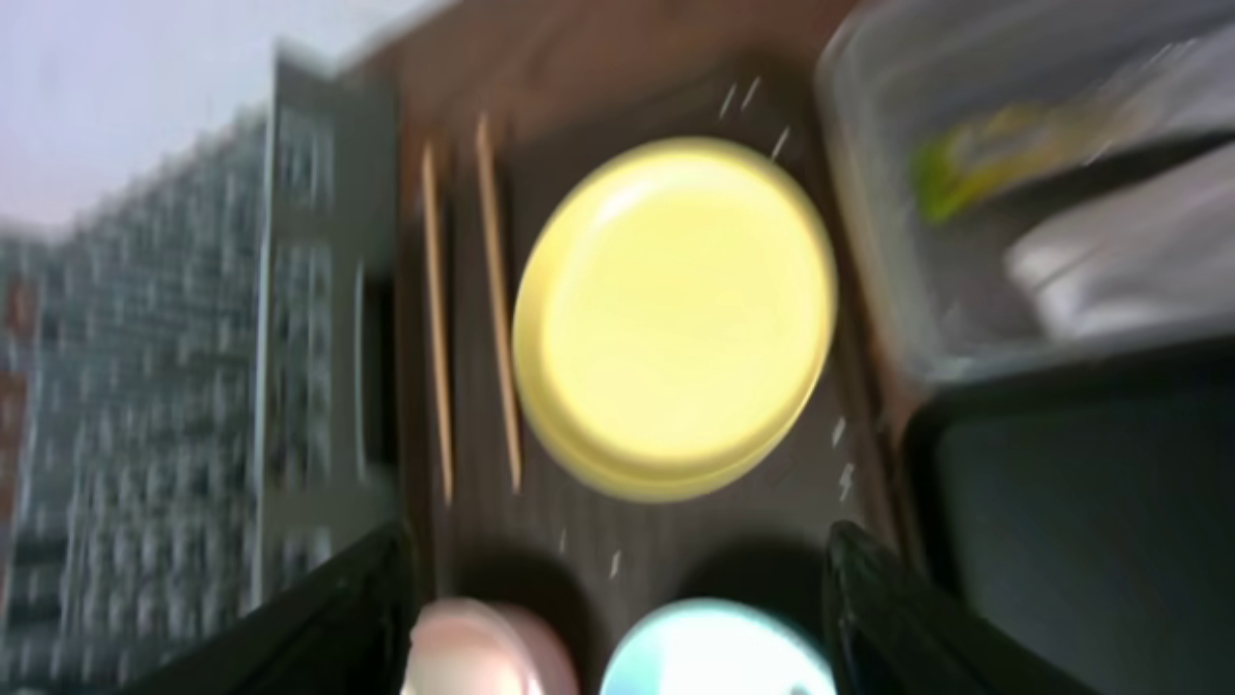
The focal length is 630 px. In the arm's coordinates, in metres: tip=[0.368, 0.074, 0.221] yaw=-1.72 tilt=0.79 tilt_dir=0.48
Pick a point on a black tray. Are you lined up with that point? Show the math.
Black tray: pixel (1070, 462)
Where the gripper would land if lowered straight down: (868, 501)
Gap right in the picture ≈ 0.077 m
Gap up in the picture ≈ 0.018 m
Picture right, in the arm's axes = (cos(yaw), sin(yaw)) = (cos(-1.72), sin(-1.72)) = (-0.149, -0.989)
Picture up, in the arm's axes = (-sin(yaw), cos(yaw)) = (0.989, -0.149)
Move = gap right × picture right + gap up × picture up = 0.077 × (-0.149, -0.989) + 0.018 × (0.989, -0.149) = (0.006, -0.079) m
Target = tip + move = (0.368, 0.074) + (0.006, -0.079) = (0.374, -0.005) m
Distance to move = √(0.006² + (-0.079)²) = 0.079 m
Lined up (within 0.02 m)? 0.079 ≥ 0.02, so no
